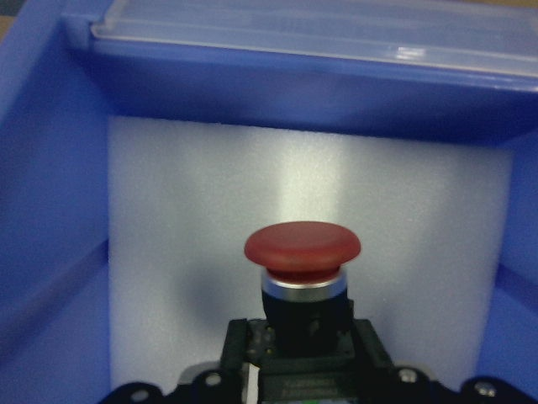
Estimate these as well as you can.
I'm aiming for the blue bin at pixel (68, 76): left or right from here?

left

distance camera the red button
(in millimetres)

134

the depth at the blue bin (millimetres)?

122

